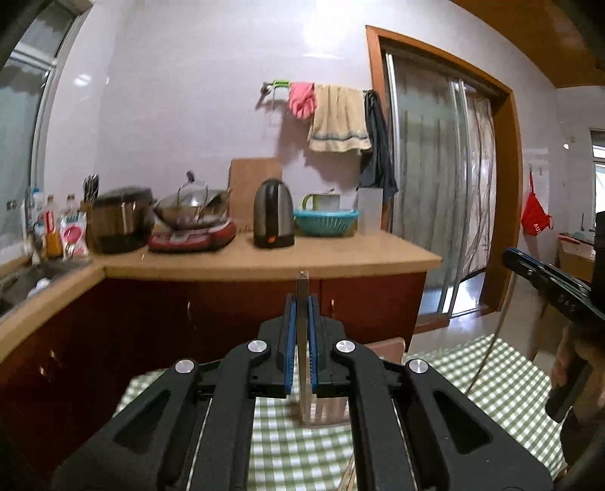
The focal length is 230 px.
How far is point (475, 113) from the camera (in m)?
1.394
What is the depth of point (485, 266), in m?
1.789
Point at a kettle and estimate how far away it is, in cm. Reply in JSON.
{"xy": [274, 210], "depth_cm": 75.4}
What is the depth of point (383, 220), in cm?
119.6
